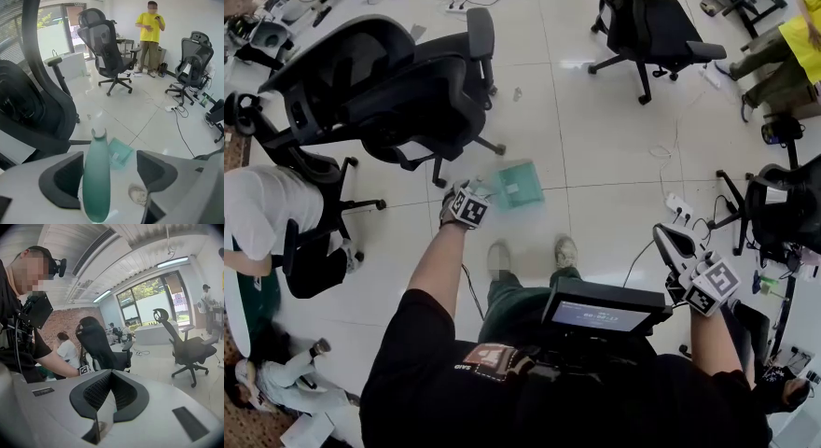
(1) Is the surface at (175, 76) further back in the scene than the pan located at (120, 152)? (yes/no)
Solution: yes
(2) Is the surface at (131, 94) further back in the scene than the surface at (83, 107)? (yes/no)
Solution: yes
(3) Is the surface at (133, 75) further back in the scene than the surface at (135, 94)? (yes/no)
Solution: yes
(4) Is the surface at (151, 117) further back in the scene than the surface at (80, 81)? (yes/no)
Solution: no
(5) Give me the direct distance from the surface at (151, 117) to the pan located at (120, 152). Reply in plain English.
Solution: That's roughly 0.85 metres.
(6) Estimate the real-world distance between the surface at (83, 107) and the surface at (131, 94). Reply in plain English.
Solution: Straight line: 1.09 metres.
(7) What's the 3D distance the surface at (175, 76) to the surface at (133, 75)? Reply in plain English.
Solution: Around 2.10 metres, point to point.
